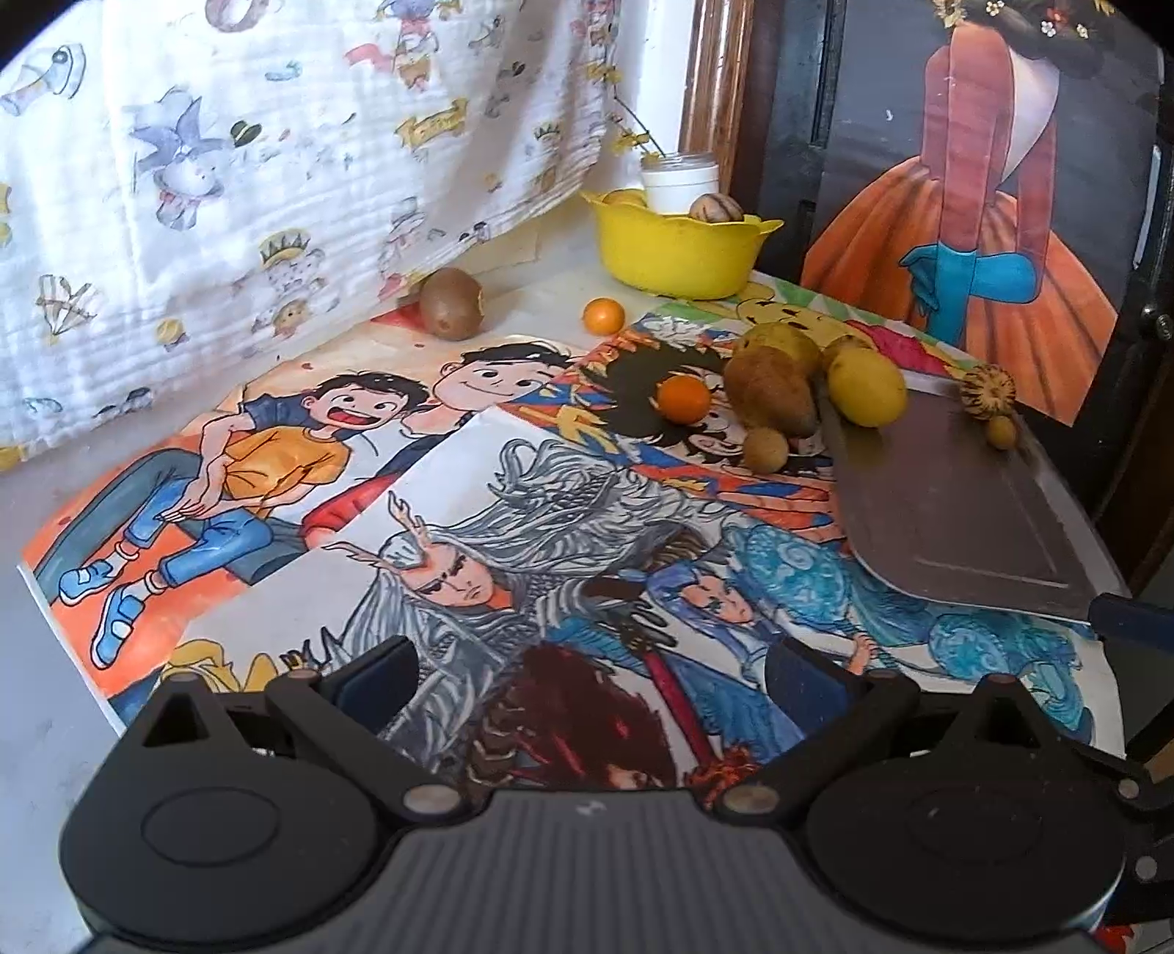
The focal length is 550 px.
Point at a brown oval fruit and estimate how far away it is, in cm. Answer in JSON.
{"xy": [450, 296], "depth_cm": 38.1}
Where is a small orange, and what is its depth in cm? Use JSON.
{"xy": [682, 395], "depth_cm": 32.1}
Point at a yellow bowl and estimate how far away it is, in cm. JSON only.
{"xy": [679, 256], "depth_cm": 48.8}
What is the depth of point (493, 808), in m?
0.056
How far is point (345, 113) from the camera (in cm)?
22.5
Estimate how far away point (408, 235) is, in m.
0.331
